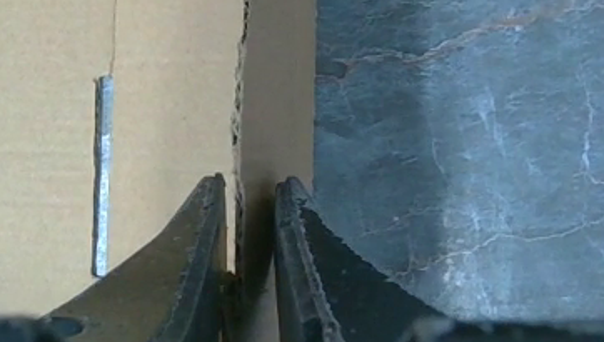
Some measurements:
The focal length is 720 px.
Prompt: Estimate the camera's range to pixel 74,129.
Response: 21.2 centimetres

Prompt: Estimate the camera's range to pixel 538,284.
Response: 19.9 centimetres

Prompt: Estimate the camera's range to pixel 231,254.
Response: 12.9 centimetres

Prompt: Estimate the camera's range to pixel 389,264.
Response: 20.4 centimetres

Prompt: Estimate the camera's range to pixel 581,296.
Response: 19.8 centimetres

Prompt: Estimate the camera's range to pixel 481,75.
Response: 20.0 centimetres

